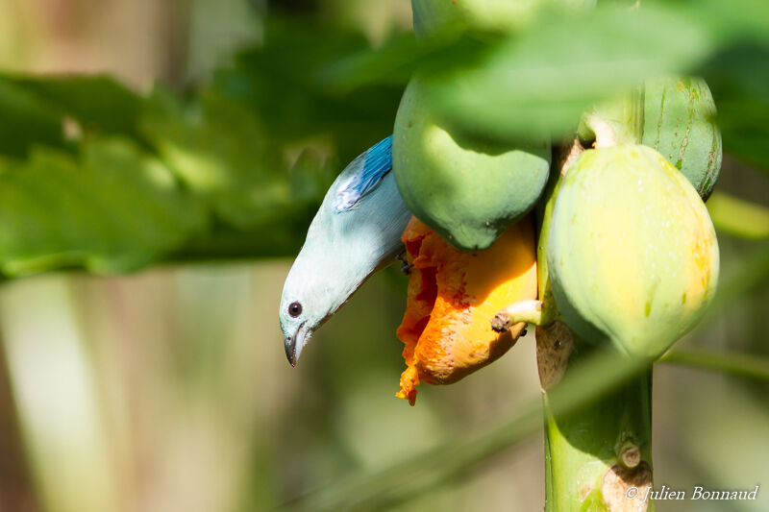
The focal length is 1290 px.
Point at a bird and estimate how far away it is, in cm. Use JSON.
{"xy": [344, 246], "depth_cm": 80.0}
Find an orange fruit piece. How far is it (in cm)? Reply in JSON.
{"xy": [460, 303], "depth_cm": 65.8}
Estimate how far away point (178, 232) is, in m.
1.055
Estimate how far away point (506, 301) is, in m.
0.650
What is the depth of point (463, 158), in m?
0.596
